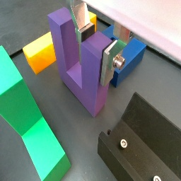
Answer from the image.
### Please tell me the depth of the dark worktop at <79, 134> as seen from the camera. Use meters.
0.181 m

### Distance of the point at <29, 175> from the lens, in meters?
0.154 m

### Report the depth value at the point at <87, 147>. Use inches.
6.7 in

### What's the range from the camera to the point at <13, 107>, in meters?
0.110 m

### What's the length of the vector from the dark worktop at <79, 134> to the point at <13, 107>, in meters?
0.102 m

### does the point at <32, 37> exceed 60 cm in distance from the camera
no

